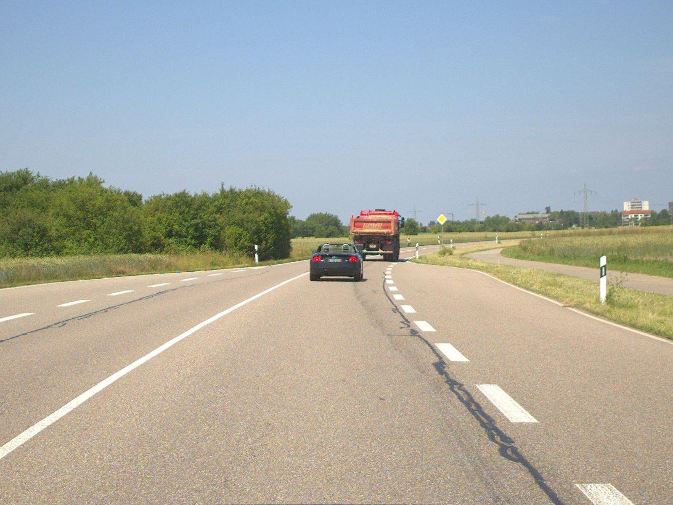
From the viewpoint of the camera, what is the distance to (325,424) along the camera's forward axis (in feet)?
38.9

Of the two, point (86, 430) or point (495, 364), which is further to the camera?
point (495, 364)

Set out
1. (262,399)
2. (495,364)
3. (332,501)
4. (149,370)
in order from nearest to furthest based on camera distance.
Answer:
(332,501) → (262,399) → (149,370) → (495,364)

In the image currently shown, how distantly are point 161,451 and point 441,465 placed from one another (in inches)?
78.9

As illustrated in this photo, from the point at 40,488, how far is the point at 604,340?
48.6 feet

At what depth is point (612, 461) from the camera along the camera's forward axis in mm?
9994

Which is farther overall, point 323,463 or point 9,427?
point 9,427

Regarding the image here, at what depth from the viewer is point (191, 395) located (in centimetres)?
1380

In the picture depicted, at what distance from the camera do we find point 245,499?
8.47 m

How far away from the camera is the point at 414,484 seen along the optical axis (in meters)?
8.94

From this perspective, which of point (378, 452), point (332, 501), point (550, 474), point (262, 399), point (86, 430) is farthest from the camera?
point (262, 399)

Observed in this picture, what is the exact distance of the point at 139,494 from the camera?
335 inches

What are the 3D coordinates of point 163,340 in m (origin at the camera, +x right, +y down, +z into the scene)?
(-2.53, 1.28, 21.11)

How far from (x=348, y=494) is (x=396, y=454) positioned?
1.63 m

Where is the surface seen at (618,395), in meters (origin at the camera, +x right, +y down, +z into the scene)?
(2.79, 1.41, 14.28)

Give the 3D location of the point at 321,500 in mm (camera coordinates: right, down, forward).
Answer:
(-85, 1426, 8344)

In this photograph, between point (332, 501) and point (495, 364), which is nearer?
point (332, 501)

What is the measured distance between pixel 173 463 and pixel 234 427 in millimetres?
1777

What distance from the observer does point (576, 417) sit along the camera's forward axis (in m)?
12.4

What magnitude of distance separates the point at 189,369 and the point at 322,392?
261cm

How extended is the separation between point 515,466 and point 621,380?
6.32 meters

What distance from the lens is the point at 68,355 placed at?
59.5 ft

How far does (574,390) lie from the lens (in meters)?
14.8
